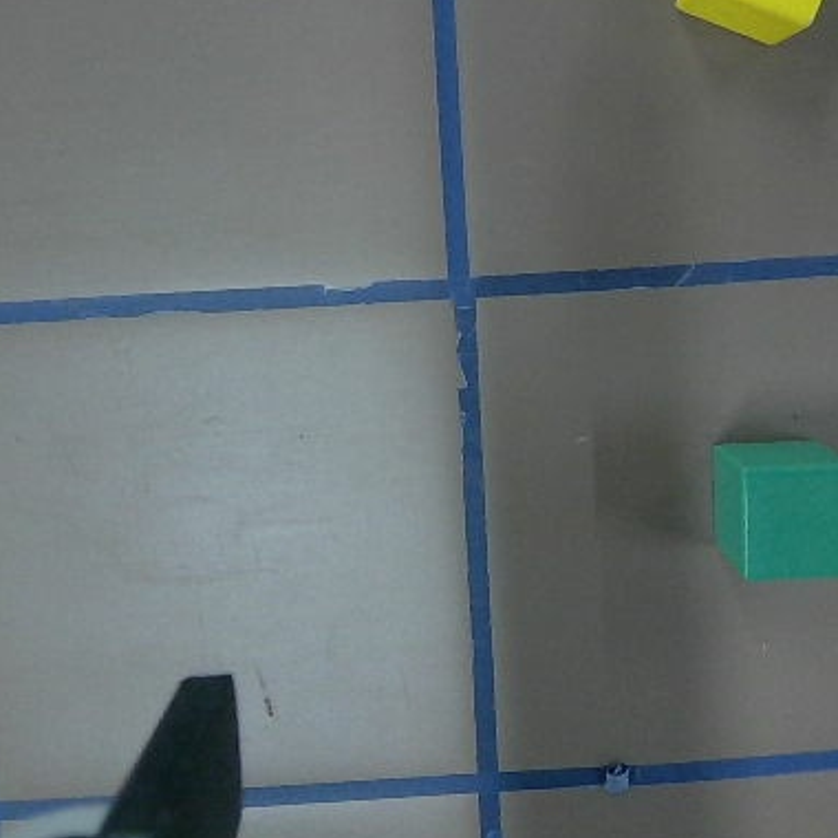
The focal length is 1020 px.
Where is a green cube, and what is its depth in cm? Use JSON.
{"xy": [788, 497], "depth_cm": 43.0}
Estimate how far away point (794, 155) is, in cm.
46.6
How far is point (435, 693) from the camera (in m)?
0.488
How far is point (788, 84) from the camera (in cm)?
46.3
